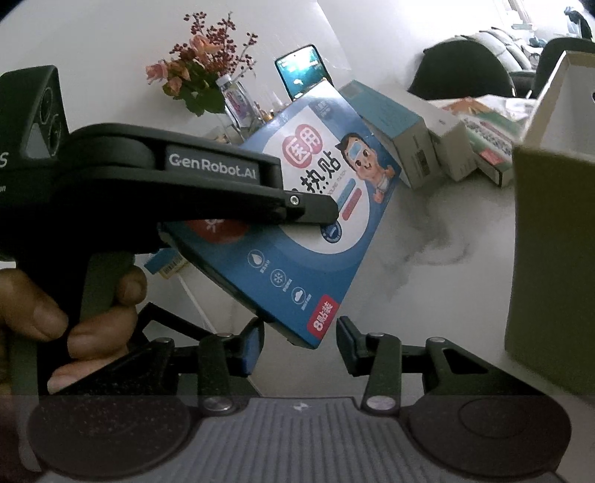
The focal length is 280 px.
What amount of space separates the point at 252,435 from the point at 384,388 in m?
0.035

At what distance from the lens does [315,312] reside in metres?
0.124

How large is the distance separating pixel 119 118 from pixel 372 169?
0.623m

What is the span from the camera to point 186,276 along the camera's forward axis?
1.238ft

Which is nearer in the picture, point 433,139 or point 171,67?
point 433,139

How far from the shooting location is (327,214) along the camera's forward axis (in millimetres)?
134

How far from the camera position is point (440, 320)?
15.6 cm

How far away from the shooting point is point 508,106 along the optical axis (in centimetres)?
26.4

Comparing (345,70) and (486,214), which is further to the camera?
(345,70)

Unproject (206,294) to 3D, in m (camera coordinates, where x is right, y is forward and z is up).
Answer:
(-0.110, 0.316, -0.044)

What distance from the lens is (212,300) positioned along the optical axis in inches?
11.89

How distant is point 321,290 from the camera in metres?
0.129

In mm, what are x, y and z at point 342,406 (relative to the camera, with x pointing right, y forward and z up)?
(10, 56, -33)

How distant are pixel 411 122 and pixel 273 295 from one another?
200mm

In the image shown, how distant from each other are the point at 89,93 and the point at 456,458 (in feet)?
2.552

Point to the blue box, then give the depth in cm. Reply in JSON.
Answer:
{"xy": [308, 237], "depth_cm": 13.2}

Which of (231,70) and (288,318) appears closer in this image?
(288,318)

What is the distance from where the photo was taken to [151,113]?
524 mm

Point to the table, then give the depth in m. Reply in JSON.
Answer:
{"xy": [446, 237], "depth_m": 0.201}
